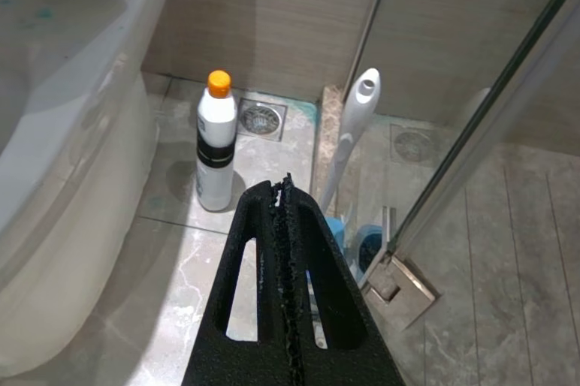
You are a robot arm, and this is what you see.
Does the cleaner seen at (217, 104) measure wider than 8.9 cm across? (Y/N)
N.
